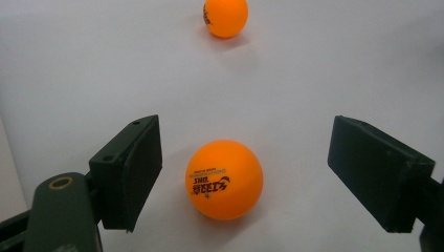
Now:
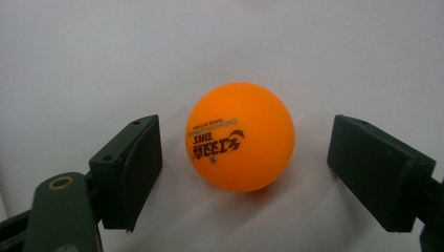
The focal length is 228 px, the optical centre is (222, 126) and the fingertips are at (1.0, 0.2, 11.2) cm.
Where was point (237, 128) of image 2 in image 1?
[225, 175]
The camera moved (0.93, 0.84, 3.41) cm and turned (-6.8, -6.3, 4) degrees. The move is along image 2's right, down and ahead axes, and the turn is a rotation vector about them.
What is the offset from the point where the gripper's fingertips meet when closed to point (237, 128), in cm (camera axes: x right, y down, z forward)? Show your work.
In image 1: (225, 175)
Lens distortion: small
With the camera's turn undone = (225, 175) rotated by (6.8, 6.3, -4) degrees = (252, 146)
Shift in y = 146 - 128 = 18 px
Pixels from centre = 146 - 126 = 20 px
Depth = (focal length * move down - pixels from centre * move ahead) / shift = (228 * 0.84 - 20 * 3.41) / 18 = (191.52 - 68.2) / 18 = 123.32 / 18 = 6.9 cm
Right of the camera = (x - centre x) * depth / focal length = (237 - 222) * 6.9 / 228 = 0.5 cm
Down from the camera = (y - centre y) * depth / focal length = (128 - 126) * 6.9 / 228 = 0.1 cm
Offset = (right, down, depth) - fingertips = (0.5, 0.1, 6.9) - (1.0, 0.2, 11.2) = (-0.5, -0.1, -4.3) cm
Would closing now pinch that exact spot? maybe
